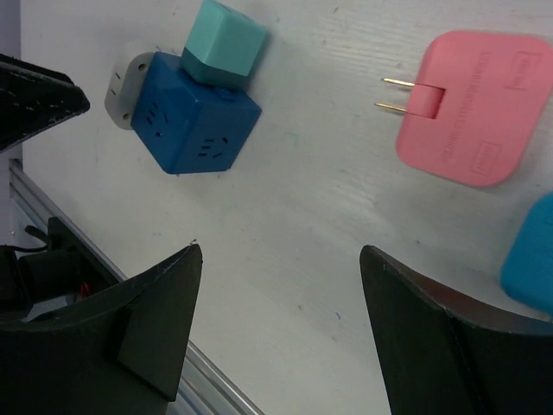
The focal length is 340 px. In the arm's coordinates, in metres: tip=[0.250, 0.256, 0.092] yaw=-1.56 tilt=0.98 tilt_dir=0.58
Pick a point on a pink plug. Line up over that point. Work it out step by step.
Pink plug: pixel (480, 91)
Spot straight below the gripper: (361, 231)
Offset right in the image ≈ 0.066 m
Offset up in the image ≈ 0.071 m
Image right, in the arm's axes = (cos(yaw), sin(yaw)) = (cos(-1.56), sin(-1.56)) = (0.011, -1.000)
Image up, in the arm's axes = (-sin(yaw), cos(yaw)) = (1.000, 0.011)
Move = offset right × image right + offset up × image up = 0.066 × (0.011, -1.000) + 0.071 × (1.000, 0.011) = (0.072, -0.065) m
Target = tip + move = (0.250, 0.256) + (0.072, -0.065) = (0.322, 0.191) m
Length of the move = √(0.072² + (-0.065)²) = 0.097 m
Lined up to begin with (within 0.02 m)? 0.097 ≥ 0.02, so no
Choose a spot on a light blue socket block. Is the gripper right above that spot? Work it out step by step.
Light blue socket block: pixel (225, 39)
Spot straight below the gripper: (361, 231)
Offset right in the image ≈ -0.069 m
Offset up in the image ≈ 0.117 m
Image right, in the arm's axes = (cos(yaw), sin(yaw)) = (cos(-1.56), sin(-1.56)) = (0.011, -1.000)
Image up, in the arm's axes = (-sin(yaw), cos(yaw)) = (1.000, 0.011)
Move = offset right × image right + offset up × image up = -0.069 × (0.011, -1.000) + 0.117 × (1.000, 0.011) = (0.116, 0.070) m
Target = tip + move = (0.250, 0.256) + (0.116, 0.070) = (0.366, 0.326) m
Length of the move = √(0.116² + 0.070²) = 0.135 m
Lined up (within 0.02 m)? 0.135 ≥ 0.02, so no
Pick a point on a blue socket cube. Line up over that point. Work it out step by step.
Blue socket cube: pixel (194, 127)
Spot straight below the gripper: (361, 231)
Offset right in the image ≈ -0.086 m
Offset up in the image ≈ 0.064 m
Image right, in the arm's axes = (cos(yaw), sin(yaw)) = (cos(-1.56), sin(-1.56)) = (0.011, -1.000)
Image up, in the arm's axes = (-sin(yaw), cos(yaw)) = (1.000, 0.011)
Move = offset right × image right + offset up × image up = -0.086 × (0.011, -1.000) + 0.064 × (1.000, 0.011) = (0.063, 0.087) m
Target = tip + move = (0.250, 0.256) + (0.063, 0.087) = (0.313, 0.343) m
Length of the move = √(0.063² + 0.087²) = 0.107 m
Lined up to begin with (within 0.02 m)? 0.107 ≥ 0.02, so no
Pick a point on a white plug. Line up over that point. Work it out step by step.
White plug: pixel (131, 67)
Spot straight below the gripper: (361, 231)
Offset right in the image ≈ -0.128 m
Offset up in the image ≈ 0.105 m
Image right, in the arm's axes = (cos(yaw), sin(yaw)) = (cos(-1.56), sin(-1.56)) = (0.011, -1.000)
Image up, in the arm's axes = (-sin(yaw), cos(yaw)) = (1.000, 0.011)
Move = offset right × image right + offset up × image up = -0.128 × (0.011, -1.000) + 0.105 × (1.000, 0.011) = (0.104, 0.129) m
Target = tip + move = (0.250, 0.256) + (0.104, 0.129) = (0.354, 0.385) m
Length of the move = √(0.104² + 0.129²) = 0.166 m
Lined up to begin with (within 0.02 m)? 0.166 ≥ 0.02, so no
